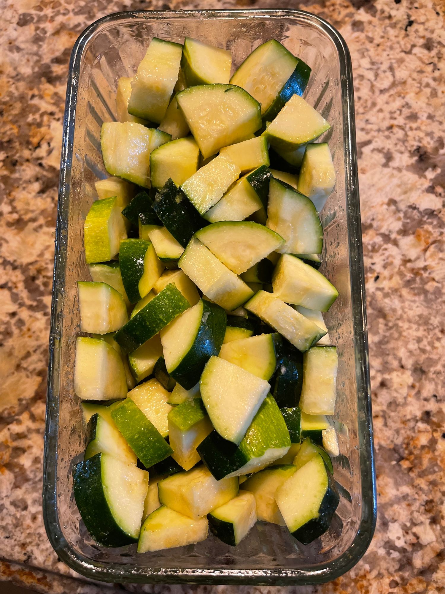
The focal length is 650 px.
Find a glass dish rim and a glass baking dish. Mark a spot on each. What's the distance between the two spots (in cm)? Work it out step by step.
Glass dish rim: pixel (358, 341), depth: about 24.6 cm
Glass baking dish: pixel (342, 317), depth: about 25.8 cm
Gap in the image plane: about 0.9 cm
Depth gap = 25.8 - 24.6 = 1.2 cm
Straight-line distance = sqrt(gap in the image plane^2 + depth gap^2) = sqrt(0.9^2 + 1.2^2) = 1.5 cm
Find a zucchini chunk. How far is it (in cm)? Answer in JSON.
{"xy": [109, 498], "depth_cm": 22.7}
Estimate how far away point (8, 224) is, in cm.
32.0
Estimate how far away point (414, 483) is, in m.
0.295
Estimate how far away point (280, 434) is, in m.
0.229
